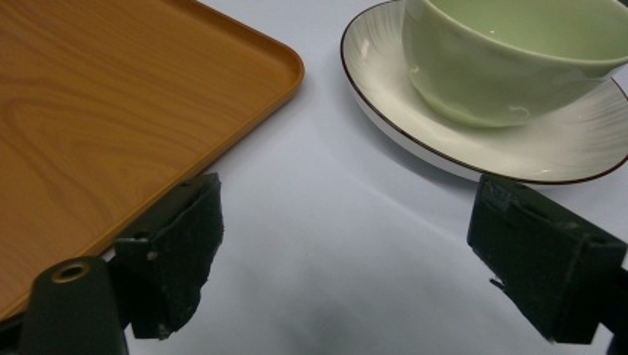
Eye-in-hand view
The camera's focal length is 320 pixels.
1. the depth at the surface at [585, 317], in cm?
Its depth is about 6.6 centimeters.
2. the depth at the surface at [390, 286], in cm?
Its depth is about 14.6 centimeters.
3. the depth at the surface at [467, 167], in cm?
Its depth is about 15.5 centimeters.
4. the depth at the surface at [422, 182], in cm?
Its depth is about 18.4 centimeters.
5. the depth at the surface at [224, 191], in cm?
Its depth is about 16.7 centimeters.
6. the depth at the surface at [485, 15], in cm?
Its depth is about 22.8 centimeters.
